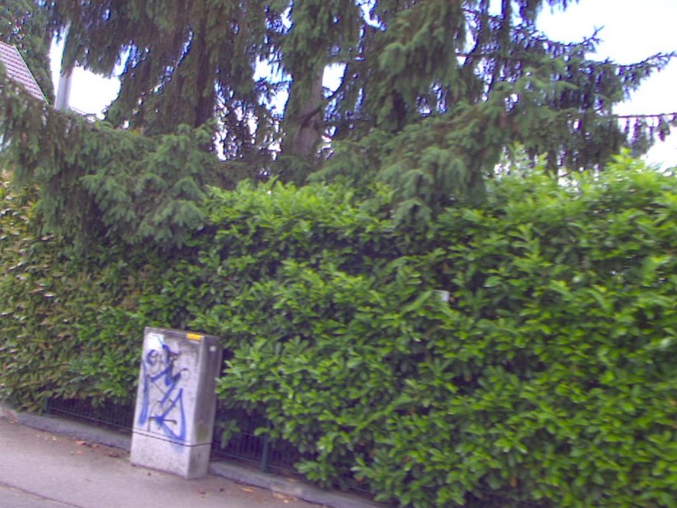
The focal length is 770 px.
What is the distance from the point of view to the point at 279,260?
6.23 m

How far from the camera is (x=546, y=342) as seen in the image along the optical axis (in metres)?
5.22

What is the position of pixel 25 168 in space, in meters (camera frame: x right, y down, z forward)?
(-2.56, -0.68, 6.10)

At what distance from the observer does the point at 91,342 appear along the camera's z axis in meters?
6.82

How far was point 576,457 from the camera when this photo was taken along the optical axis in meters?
5.02

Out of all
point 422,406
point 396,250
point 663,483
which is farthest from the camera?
point 396,250

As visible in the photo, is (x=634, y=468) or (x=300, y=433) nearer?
(x=634, y=468)

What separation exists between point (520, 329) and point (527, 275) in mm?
390

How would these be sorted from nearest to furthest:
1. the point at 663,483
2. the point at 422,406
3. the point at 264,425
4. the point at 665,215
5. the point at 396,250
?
the point at 663,483
the point at 665,215
the point at 422,406
the point at 396,250
the point at 264,425

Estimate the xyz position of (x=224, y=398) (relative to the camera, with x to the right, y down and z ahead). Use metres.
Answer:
(-0.93, 1.13, 6.12)

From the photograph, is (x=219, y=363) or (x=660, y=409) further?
(x=219, y=363)

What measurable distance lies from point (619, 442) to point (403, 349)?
150cm

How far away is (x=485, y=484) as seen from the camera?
18.5ft

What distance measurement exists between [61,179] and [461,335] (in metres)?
3.53

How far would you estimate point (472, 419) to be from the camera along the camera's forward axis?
5395mm

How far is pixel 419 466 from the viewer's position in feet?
18.1

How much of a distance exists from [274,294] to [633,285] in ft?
8.42

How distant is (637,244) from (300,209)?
2.48m

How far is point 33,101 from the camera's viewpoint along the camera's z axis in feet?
19.8

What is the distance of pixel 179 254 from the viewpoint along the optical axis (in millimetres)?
6664

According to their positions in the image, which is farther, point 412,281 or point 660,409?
point 412,281

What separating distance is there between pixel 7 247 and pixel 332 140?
377cm

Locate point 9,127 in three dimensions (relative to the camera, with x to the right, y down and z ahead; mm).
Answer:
(-2605, -970, 5923)
